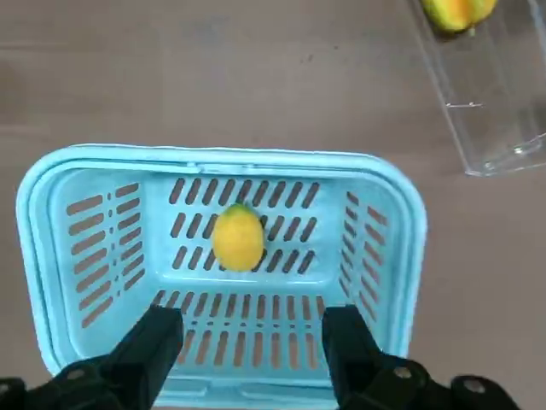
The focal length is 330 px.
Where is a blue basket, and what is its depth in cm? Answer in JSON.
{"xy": [213, 156], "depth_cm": 24.5}
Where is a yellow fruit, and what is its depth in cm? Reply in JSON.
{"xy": [238, 239], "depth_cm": 39.1}
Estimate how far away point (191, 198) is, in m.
0.436
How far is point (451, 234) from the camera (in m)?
0.444
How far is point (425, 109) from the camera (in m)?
0.405
